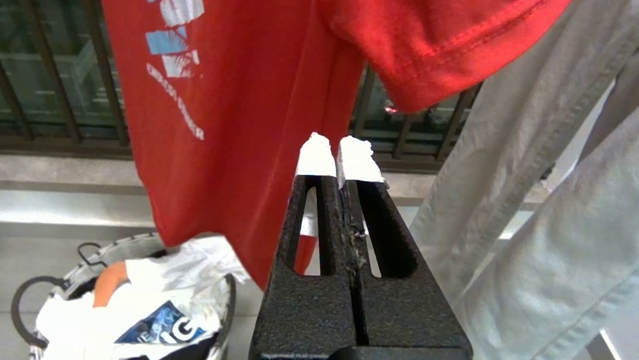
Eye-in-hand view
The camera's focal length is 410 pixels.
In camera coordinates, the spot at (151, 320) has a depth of 790 mm.
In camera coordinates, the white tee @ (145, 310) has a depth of 801 mm.
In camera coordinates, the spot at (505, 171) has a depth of 517 mm.
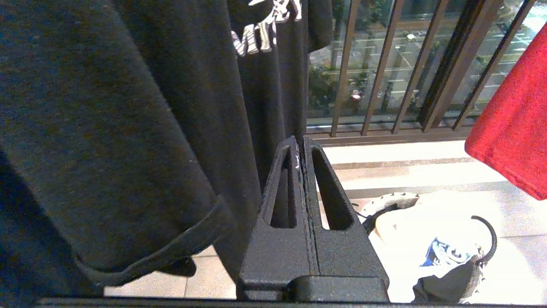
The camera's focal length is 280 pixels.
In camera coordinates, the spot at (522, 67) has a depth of 560 mm.
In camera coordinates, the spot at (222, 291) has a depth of 1049 mm.
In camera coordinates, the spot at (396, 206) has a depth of 962 mm.
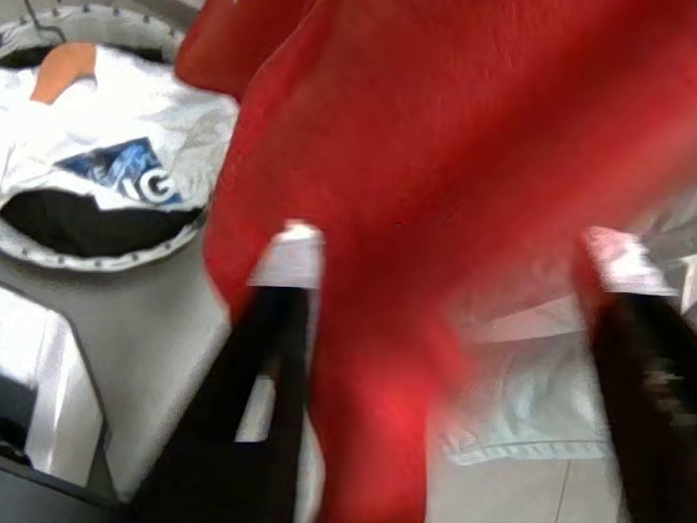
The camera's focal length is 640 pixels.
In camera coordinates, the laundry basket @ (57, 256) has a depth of 860 mm.
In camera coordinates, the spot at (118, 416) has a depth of 1142 mm.
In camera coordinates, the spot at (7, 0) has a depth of 1253 mm.
